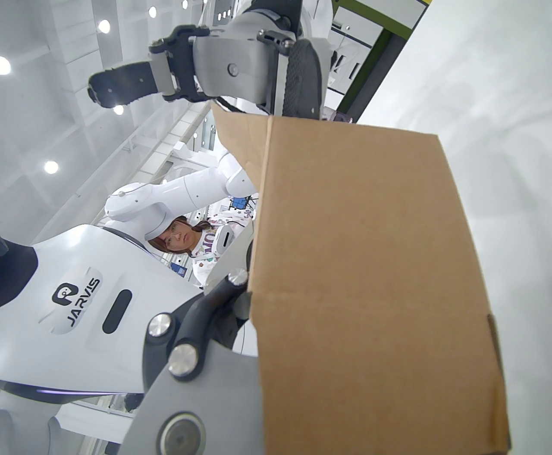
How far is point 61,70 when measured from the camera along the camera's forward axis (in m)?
3.210

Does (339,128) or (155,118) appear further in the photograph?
(155,118)

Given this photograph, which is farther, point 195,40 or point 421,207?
point 195,40

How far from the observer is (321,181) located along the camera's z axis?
0.077 m

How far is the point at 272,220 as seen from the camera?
0.069m

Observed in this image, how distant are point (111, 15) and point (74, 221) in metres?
4.066

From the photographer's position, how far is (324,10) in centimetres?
20.9

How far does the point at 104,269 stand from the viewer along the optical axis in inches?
12.90

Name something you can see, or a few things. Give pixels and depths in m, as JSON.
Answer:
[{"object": "carton", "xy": [367, 259], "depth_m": 0.063}]

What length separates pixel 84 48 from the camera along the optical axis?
11.034ft

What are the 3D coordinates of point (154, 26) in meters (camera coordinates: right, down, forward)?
(-2.577, -4.187, 4.294)

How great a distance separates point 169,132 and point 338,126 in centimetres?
681.3

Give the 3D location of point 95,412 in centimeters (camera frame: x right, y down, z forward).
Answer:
(-308.7, 353.0, 314.1)

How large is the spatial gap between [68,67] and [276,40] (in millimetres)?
5310

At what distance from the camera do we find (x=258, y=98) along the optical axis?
14.7cm

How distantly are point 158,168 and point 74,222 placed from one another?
85.90 inches

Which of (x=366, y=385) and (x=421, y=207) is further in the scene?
(x=421, y=207)

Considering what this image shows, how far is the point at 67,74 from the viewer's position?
326.7 cm
